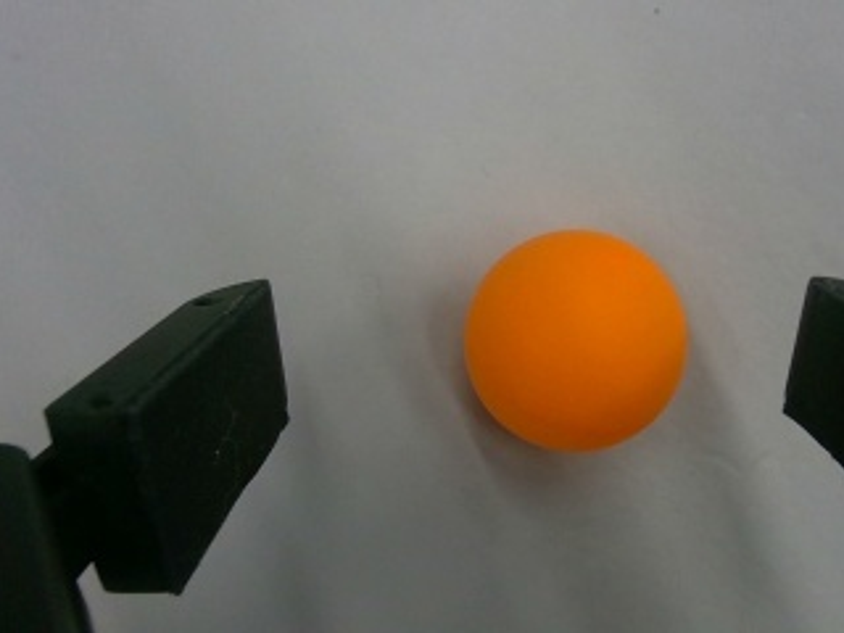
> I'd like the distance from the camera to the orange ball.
9.5 cm
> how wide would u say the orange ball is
3.8 cm
